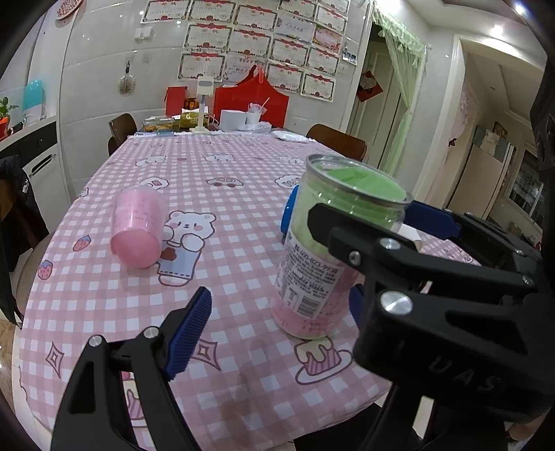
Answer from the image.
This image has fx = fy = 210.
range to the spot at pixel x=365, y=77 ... 1862 millimetres.
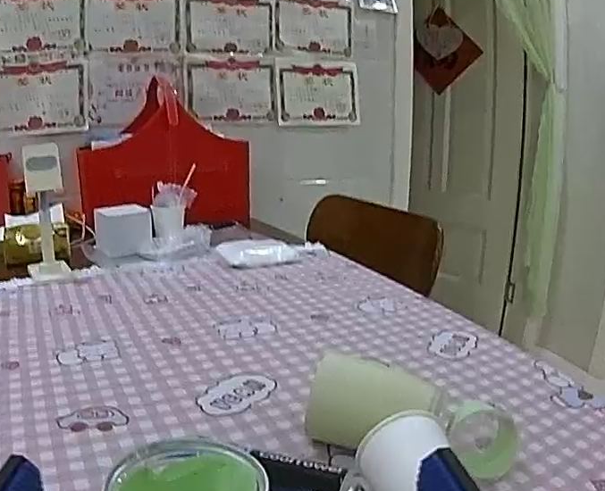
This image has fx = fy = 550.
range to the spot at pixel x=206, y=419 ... 500 millimetres.
